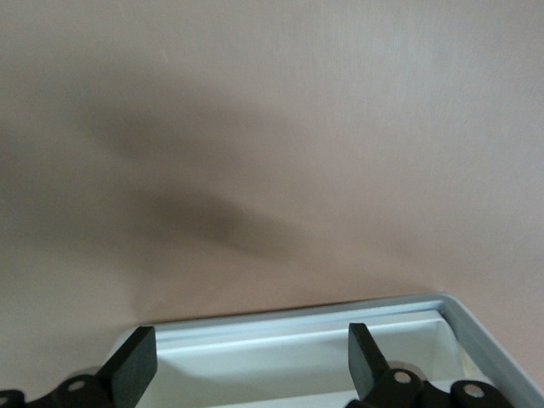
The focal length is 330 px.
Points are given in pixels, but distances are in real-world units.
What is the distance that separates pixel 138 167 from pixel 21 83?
8.7 centimetres

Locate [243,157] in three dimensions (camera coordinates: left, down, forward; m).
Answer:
(0.022, -0.035, 0.232)

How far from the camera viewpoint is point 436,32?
0.204 m

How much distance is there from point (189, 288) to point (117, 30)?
7.55 inches

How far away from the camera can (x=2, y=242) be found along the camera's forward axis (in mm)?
253

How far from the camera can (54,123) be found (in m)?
0.220

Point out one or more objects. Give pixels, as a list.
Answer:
- white tray-like drawer (297,352)

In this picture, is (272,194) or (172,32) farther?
(272,194)

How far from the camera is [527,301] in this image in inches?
11.21

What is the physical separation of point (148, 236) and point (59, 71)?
125 millimetres

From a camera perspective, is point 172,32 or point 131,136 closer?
point 172,32

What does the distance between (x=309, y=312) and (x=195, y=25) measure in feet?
0.733

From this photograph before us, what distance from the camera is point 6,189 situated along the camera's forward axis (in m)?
0.237

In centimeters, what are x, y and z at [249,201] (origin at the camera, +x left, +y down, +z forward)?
(1.9, -0.5, 24.4)

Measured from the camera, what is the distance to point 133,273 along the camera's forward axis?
0.873 ft

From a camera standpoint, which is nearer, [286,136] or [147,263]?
[286,136]

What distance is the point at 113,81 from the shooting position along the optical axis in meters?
0.211

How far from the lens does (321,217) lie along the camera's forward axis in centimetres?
25.0
